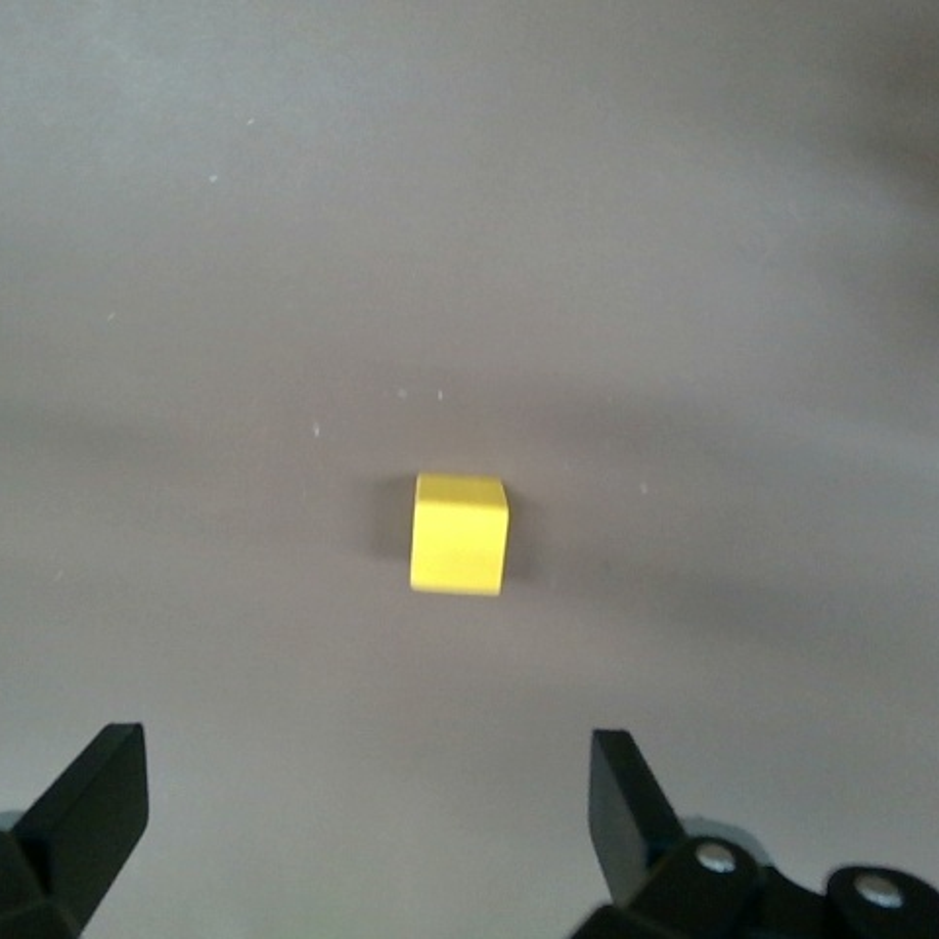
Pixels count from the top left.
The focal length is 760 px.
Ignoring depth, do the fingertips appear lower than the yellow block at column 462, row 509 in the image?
Yes.
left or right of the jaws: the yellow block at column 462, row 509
Hmm, right.
